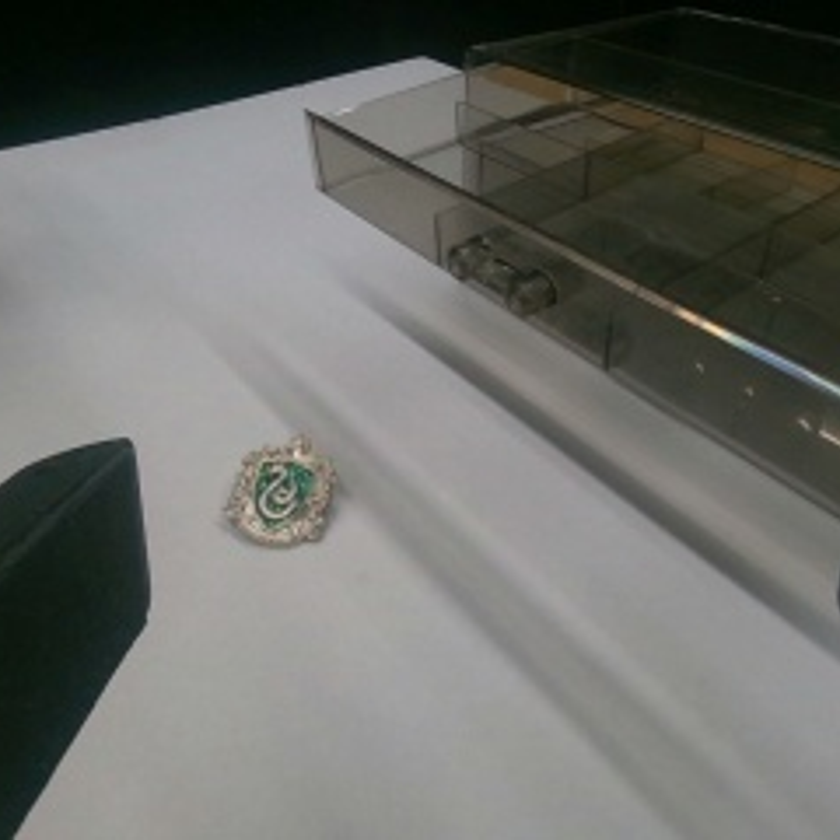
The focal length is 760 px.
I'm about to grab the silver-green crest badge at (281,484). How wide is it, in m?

about 0.032 meters

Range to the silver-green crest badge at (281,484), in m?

about 0.249 meters

